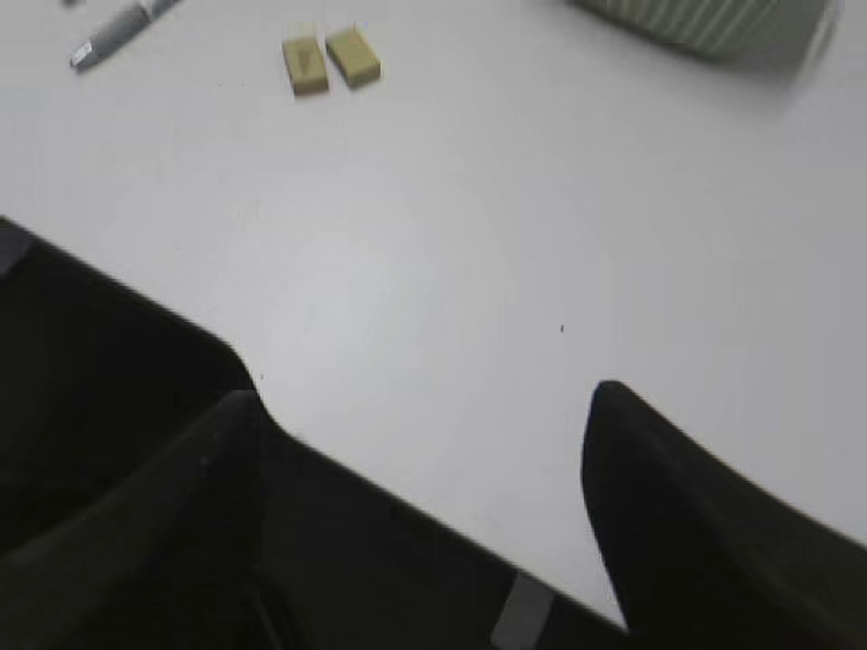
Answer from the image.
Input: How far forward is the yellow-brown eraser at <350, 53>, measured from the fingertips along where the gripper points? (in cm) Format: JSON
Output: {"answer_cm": 33.3}
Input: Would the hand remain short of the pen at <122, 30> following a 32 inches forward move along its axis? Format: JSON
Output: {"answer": false}
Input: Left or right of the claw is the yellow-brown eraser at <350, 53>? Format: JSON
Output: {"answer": "left"}
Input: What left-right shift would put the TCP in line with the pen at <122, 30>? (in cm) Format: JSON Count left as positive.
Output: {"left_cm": 17.7}
